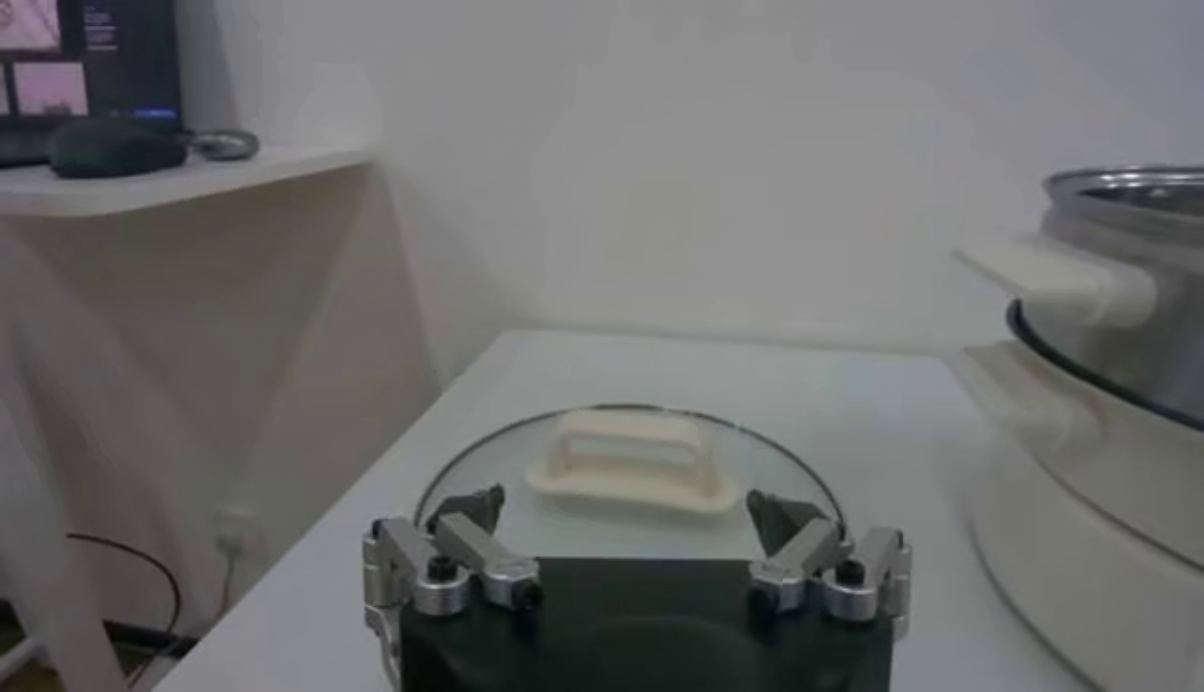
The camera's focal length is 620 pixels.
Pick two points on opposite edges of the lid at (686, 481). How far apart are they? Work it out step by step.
True span ≈ 27.9 cm
Endpoints: (438, 478), (825, 484)
Span in pixels = √((825 − 438)² + (484 − 478)²) = 387 px
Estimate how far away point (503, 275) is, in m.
0.724
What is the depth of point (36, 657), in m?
0.979
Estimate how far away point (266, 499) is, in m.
0.937
